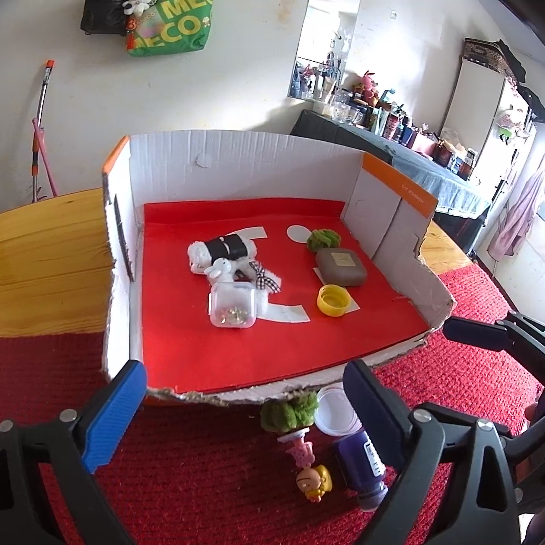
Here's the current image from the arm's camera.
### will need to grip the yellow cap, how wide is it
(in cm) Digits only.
3.0

